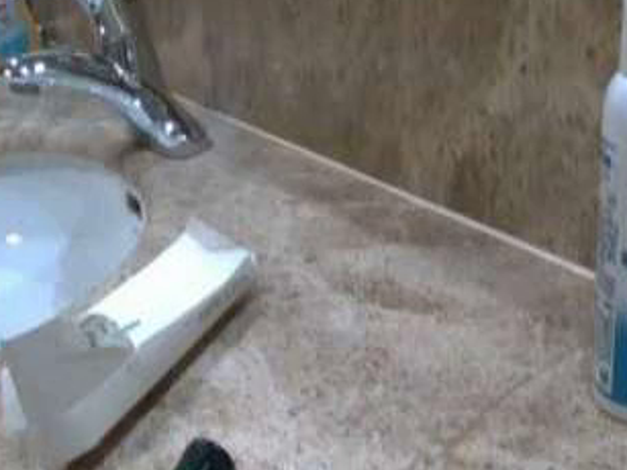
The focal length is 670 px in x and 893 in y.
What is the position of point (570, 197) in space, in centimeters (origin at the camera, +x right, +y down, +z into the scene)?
(14.8, -1.7, 37.1)

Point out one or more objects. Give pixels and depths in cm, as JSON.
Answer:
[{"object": "chrome tap", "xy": [111, 64], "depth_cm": 67.2}]

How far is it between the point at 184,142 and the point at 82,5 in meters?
0.128

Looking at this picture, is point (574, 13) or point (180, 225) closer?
point (574, 13)

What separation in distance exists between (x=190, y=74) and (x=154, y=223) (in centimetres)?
26.5

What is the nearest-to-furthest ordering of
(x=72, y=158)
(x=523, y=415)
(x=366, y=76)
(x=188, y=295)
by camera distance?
(x=523, y=415), (x=188, y=295), (x=366, y=76), (x=72, y=158)

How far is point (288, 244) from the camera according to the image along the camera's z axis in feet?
1.552

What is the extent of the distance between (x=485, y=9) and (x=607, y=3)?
85mm

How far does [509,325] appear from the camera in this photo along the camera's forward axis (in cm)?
34.6

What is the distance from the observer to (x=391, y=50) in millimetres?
479

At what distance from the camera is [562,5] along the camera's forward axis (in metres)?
0.351

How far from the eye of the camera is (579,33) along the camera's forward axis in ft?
1.133

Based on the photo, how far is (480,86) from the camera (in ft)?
1.355

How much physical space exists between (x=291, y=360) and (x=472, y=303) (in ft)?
0.344

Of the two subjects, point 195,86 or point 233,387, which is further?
point 195,86

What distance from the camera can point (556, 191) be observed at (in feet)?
1.246

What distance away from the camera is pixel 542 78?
371 mm

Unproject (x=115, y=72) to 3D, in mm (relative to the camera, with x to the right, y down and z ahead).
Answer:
(-183, -112, 669)
